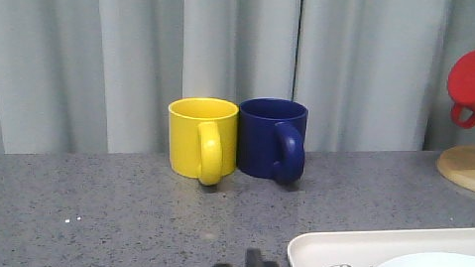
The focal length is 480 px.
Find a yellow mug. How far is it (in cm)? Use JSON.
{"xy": [203, 122], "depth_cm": 57.5}
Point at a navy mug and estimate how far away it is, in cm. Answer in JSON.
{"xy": [272, 124], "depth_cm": 58.0}
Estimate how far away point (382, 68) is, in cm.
66.7
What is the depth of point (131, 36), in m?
0.62
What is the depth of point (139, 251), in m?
0.47
